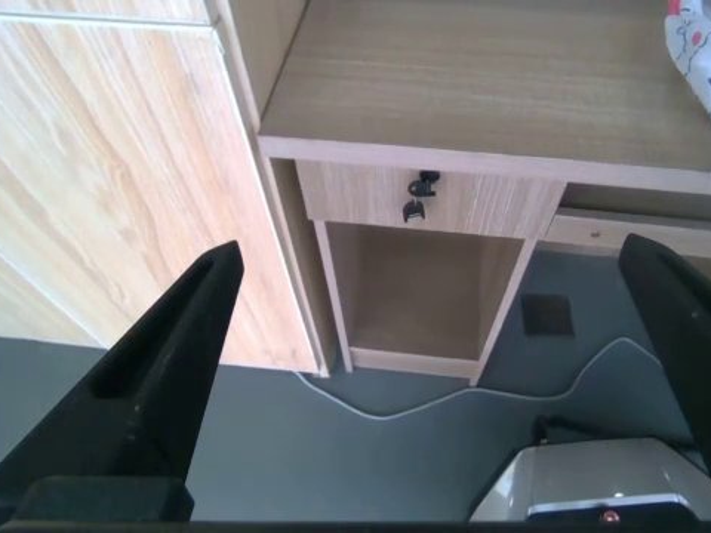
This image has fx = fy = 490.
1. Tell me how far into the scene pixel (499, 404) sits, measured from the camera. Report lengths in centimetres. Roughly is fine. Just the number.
103
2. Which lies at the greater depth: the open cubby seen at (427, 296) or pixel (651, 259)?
open cubby seen at (427, 296)
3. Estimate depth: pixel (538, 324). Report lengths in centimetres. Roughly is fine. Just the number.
112
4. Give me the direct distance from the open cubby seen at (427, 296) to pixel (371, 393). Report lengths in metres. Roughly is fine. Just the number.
0.24
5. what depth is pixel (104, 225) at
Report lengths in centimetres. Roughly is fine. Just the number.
66
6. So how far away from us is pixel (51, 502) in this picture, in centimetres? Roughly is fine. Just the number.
7
